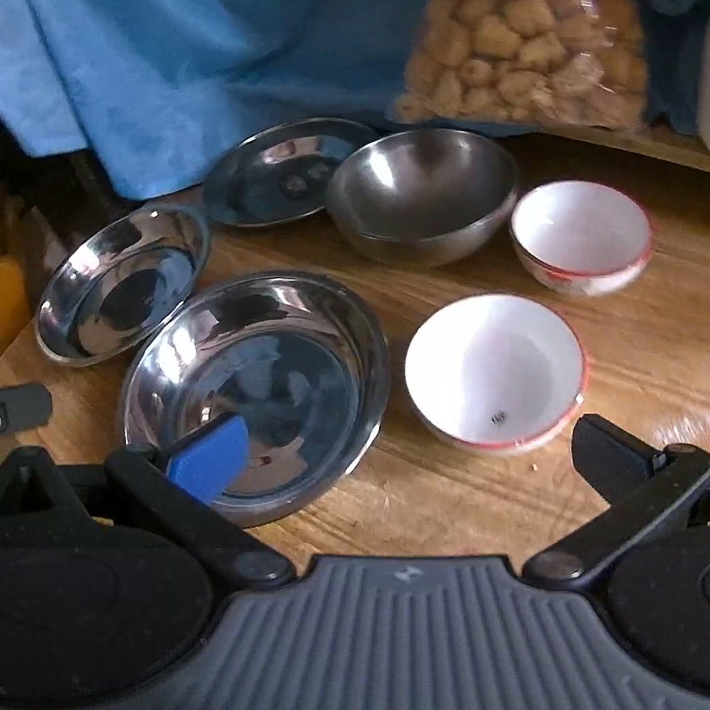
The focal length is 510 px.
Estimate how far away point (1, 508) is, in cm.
5.7
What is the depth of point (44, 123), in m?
0.33
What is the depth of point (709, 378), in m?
0.25
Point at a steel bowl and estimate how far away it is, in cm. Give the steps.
Pixel: (420, 197)
Endpoints: (326, 197), (516, 197)
Apparent size = 516 − 326 = 190 px
Real size ≈ 12.3 cm
Distance = focal length × real size ÷ apparent size = 510 × 12.3 ÷ 190 = 33.0 cm
